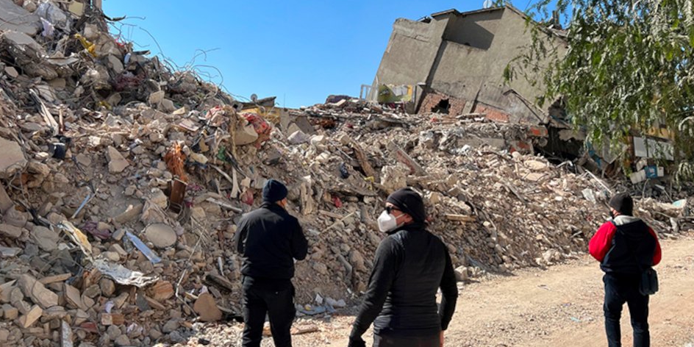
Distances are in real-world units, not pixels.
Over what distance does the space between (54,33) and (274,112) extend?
19.9 feet

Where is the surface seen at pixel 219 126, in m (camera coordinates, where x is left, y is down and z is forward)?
(1.83, -0.68, 7.68)

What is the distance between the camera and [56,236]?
18.0 ft

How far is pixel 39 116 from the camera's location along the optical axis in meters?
7.02

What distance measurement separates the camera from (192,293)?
5.72m

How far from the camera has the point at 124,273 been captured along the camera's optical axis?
536cm

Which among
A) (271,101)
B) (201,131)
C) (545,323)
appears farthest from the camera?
(271,101)

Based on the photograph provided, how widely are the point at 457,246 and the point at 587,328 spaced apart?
3.27 metres

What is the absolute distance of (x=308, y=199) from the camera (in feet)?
26.3

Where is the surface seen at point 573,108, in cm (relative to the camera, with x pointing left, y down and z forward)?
(-263, -75, 627)

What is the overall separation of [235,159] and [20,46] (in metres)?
4.37

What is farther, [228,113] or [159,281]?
[228,113]

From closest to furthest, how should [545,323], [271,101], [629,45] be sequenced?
[629,45] < [545,323] < [271,101]

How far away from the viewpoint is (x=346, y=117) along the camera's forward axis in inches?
716

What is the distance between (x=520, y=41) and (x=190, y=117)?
604 inches

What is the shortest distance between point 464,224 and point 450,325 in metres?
3.96

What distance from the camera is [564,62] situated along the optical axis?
6186mm

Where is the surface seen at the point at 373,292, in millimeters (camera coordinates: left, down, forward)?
(-139, 621, 2800)

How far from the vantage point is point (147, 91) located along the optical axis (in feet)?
32.3

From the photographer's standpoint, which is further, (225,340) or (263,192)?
(225,340)

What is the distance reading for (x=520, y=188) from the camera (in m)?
13.0

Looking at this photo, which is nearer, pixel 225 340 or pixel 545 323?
pixel 225 340

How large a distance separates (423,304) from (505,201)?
8989mm
